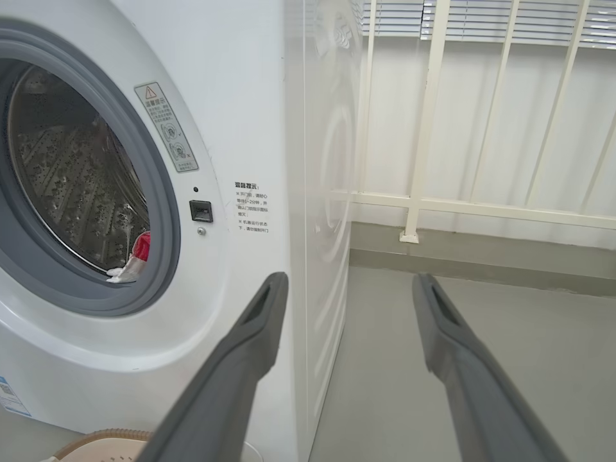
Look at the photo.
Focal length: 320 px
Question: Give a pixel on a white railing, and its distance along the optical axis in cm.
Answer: 507,212, 113.1 centimeters

